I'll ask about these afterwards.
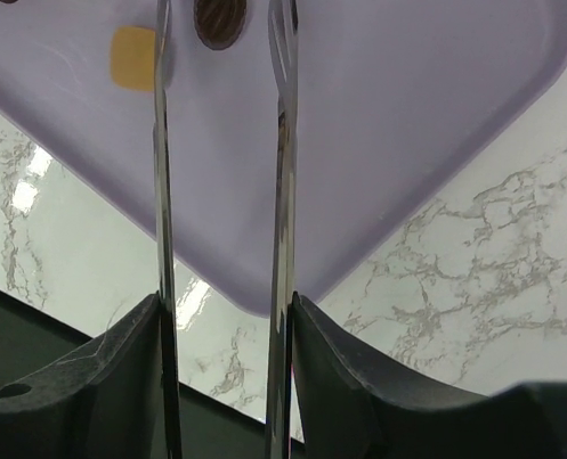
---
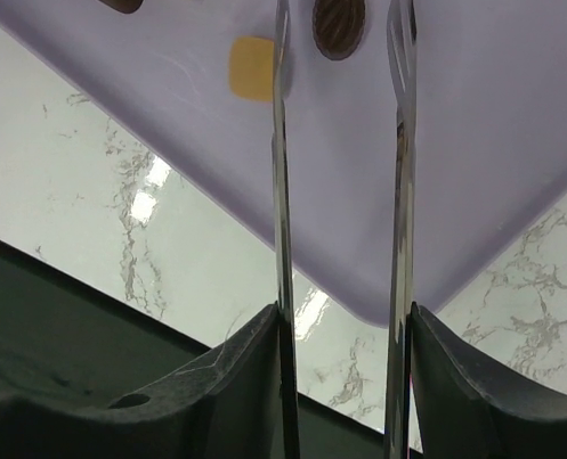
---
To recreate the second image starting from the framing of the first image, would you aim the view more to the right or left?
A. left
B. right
A.

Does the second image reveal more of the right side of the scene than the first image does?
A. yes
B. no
B.

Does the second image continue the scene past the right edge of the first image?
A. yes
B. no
B.

